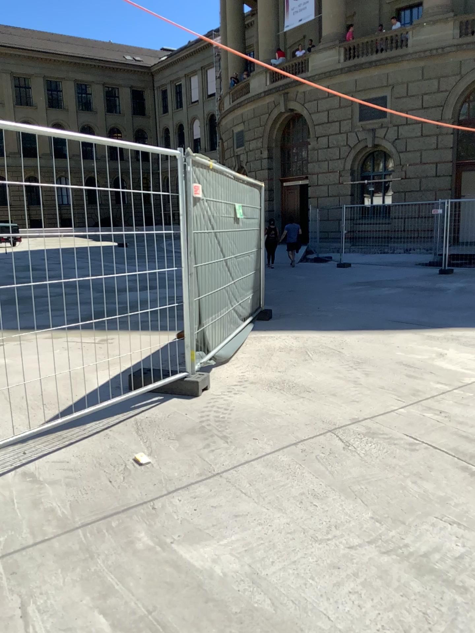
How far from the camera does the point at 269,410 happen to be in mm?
3998

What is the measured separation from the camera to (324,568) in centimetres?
220

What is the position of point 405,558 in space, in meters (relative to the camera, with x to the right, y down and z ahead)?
(0.71, 1.04, 2.25)

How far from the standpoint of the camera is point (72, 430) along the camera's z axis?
145 inches

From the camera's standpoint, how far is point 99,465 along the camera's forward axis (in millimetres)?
3154

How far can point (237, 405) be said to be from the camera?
4117mm

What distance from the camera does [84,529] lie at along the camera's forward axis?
251 centimetres

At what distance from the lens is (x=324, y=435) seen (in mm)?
3523

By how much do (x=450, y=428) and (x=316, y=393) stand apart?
3.63 ft

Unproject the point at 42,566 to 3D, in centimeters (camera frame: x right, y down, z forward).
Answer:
(-84, 108, 225)

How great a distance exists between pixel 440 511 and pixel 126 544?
152 centimetres

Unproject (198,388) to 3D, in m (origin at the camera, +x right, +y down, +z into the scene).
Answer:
(-0.35, 0.63, 4.49)

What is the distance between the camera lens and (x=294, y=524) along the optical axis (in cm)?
252

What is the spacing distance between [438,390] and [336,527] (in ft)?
7.53

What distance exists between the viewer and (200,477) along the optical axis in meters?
2.99

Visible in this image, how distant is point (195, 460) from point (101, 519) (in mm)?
753

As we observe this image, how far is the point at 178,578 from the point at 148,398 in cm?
218
